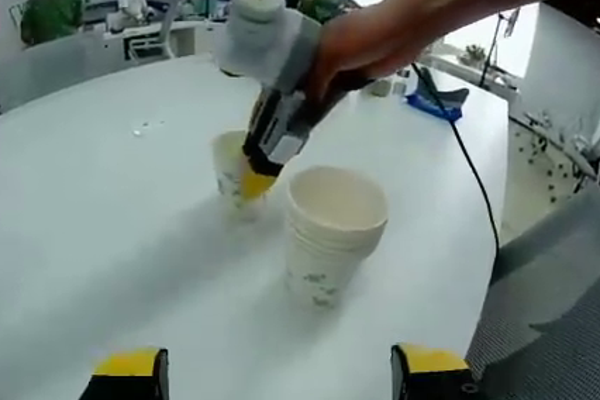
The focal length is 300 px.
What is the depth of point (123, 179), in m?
0.384
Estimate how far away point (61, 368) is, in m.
0.179
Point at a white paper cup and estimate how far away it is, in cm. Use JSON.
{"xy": [230, 164], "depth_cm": 30.6}
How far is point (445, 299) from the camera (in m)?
0.270
